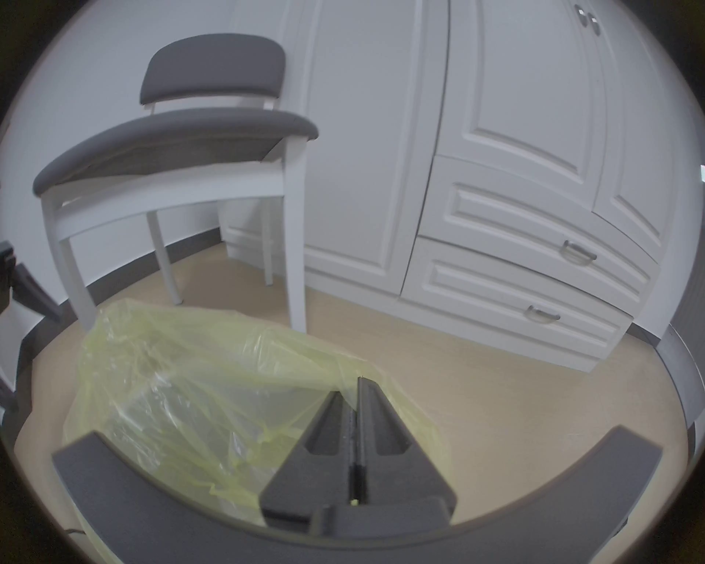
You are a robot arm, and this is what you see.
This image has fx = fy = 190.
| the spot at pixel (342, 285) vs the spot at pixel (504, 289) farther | the spot at pixel (342, 285) |
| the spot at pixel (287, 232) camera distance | 23.1 centimetres |
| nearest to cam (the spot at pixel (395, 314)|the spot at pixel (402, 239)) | the spot at pixel (402, 239) |
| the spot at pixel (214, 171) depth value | 15.6 centimetres |
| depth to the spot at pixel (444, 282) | 45.6 centimetres |
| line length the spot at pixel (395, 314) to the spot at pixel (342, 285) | 18.7 centimetres |
